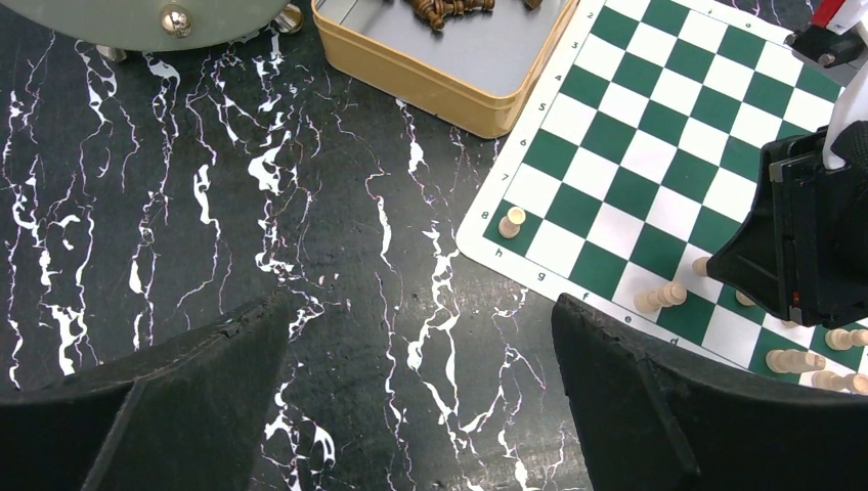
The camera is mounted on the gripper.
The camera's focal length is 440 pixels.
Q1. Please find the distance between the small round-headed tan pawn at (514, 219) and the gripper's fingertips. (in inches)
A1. 7.8

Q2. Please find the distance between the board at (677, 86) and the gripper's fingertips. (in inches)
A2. 14.5

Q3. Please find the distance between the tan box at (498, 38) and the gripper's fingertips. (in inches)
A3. 13.2

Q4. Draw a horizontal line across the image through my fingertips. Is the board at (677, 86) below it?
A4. no

